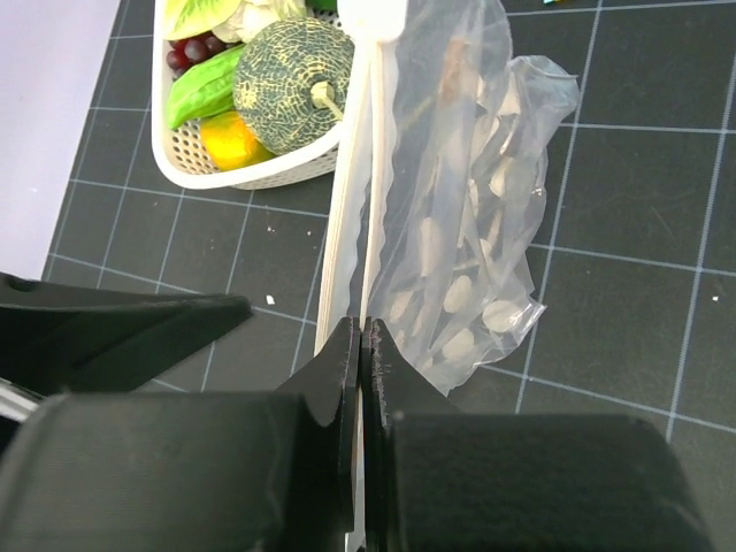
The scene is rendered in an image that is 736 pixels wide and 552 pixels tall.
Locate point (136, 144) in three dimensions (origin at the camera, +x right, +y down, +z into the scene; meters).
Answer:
(-0.308, -0.173, 0.590)

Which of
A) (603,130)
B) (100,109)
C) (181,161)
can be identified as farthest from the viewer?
(100,109)

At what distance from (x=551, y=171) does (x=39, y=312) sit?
0.37 metres

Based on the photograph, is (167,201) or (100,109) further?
(100,109)

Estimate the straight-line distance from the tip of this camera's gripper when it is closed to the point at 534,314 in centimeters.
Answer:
25.8

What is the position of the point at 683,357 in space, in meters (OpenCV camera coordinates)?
(0.229, 0.060, 0.325)

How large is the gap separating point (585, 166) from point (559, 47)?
4.49 inches

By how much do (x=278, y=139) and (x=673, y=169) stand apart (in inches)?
12.48

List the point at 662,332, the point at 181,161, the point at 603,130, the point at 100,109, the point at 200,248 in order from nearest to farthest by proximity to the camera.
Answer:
the point at 662,332 → the point at 603,130 → the point at 181,161 → the point at 200,248 → the point at 100,109

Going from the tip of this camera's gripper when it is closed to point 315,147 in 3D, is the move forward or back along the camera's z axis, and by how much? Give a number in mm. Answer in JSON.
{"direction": "forward", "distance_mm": 222}

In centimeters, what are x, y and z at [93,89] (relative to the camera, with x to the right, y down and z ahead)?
(-40.0, -27.0, 64.6)

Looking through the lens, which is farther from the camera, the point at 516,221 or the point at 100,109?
the point at 100,109

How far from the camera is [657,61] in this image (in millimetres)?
362

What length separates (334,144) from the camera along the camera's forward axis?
365mm

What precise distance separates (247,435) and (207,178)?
41.6 centimetres

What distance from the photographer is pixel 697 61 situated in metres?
0.35

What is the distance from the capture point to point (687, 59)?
0.35 metres

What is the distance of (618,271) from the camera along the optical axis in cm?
35.0

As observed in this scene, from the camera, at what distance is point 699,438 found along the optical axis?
0.31 metres

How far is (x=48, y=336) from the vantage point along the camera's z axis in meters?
0.14

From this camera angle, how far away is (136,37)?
627 mm

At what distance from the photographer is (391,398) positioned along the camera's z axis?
0.08 metres

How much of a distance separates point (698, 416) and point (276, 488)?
38.1 cm

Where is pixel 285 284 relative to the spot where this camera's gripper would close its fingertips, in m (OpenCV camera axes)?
(-0.084, -0.008, 0.316)

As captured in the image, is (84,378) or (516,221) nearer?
(84,378)

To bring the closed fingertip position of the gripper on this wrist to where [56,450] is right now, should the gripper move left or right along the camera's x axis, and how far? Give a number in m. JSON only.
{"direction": "left", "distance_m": 0.019}

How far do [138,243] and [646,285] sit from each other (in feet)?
1.80
